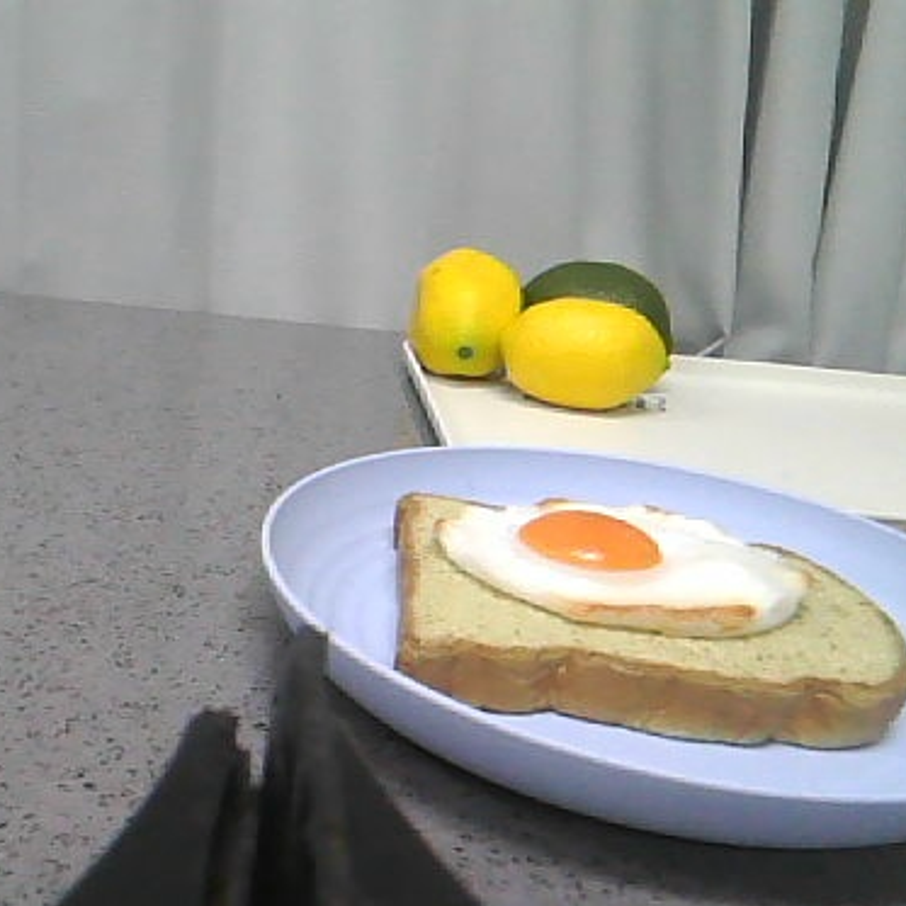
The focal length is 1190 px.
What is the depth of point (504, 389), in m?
0.651
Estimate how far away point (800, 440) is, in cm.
61.3
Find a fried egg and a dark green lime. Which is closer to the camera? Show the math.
Fried egg: pixel (618, 555), depth ≈ 34.3 cm
Dark green lime: pixel (606, 290), depth ≈ 63.5 cm
Comparison: 34.3 < 63.5
Closer to the camera: fried egg
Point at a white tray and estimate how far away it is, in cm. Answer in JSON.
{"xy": [788, 426], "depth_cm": 64.1}
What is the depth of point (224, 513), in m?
0.446
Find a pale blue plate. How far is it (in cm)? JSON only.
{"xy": [338, 572], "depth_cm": 37.6}
